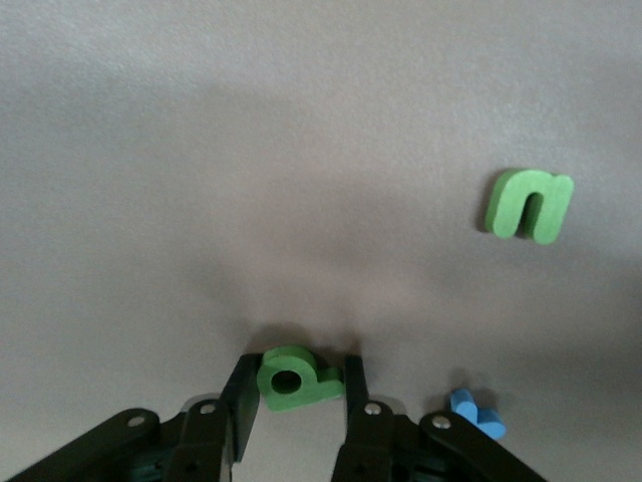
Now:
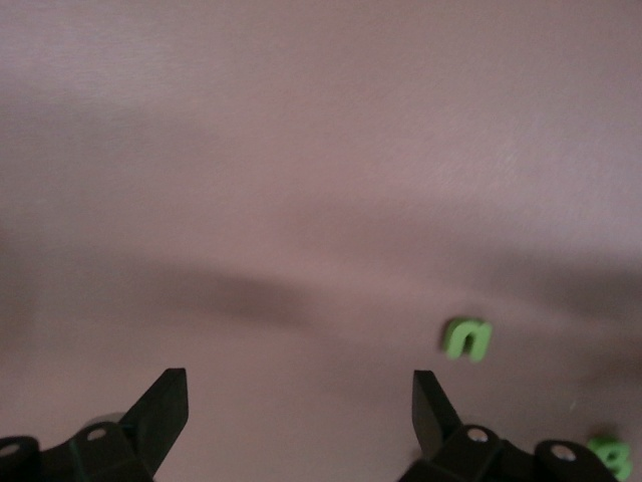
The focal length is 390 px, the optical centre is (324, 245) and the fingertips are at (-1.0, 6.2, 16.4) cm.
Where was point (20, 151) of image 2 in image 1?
out of view
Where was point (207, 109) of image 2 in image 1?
out of view
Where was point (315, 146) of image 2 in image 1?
out of view
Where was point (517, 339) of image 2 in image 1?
[616, 211]
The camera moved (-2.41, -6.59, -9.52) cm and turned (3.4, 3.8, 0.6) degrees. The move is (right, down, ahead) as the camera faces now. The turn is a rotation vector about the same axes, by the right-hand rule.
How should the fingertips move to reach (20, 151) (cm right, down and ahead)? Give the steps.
Same point in image 1: out of view, so can't triangulate
Depth by eye ≈ 20.1 cm
Right of the camera = (x - centre x) * depth / focal length = (20 - 324) * 20.1 / 390 = -15.7 cm
Down from the camera = (y - centre y) * depth / focal length = (151 - 245) * 20.1 / 390 = -4.8 cm
Offset = (right, down, depth) - fingertips = (-15.7, -4.8, 20.1) - (-1.0, 6.2, 16.4) = (-14.7, -11.0, 3.7) cm
Between the fingers? no
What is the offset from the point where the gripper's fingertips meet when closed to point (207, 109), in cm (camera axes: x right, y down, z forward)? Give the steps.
Same point in image 1: out of view, so can't triangulate
Depth by eye ≈ 20.0 cm
Right of the camera = (x - centre x) * depth / focal length = (207 - 324) * 20.0 / 390 = -6.0 cm
Down from the camera = (y - centre y) * depth / focal length = (109 - 245) * 20.0 / 390 = -7.0 cm
Offset = (right, down, depth) - fingertips = (-6.0, -7.0, 20.0) - (-1.0, 6.2, 16.4) = (-5.0, -13.2, 3.6) cm
Between the fingers? no
